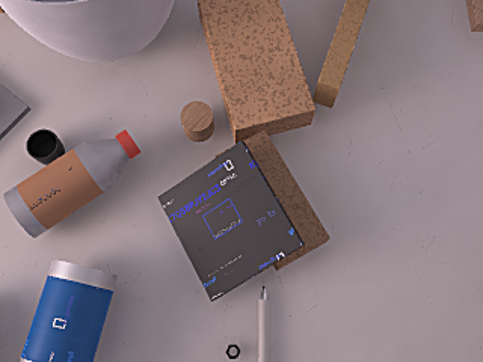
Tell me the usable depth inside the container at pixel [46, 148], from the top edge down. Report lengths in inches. 1 inch
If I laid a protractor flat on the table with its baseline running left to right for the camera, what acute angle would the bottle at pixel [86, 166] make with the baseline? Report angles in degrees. 36 deg
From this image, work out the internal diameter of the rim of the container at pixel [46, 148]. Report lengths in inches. 1 inch
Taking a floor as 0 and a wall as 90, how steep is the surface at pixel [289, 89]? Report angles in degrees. 0 deg
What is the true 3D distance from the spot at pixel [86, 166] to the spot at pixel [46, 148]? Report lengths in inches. 3 inches
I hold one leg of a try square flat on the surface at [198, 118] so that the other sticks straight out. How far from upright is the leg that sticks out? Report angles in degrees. 0 deg
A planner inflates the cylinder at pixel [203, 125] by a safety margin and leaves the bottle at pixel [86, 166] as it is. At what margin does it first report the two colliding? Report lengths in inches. 2 inches
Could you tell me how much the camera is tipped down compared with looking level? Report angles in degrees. 76 deg
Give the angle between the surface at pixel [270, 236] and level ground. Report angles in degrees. 22 deg
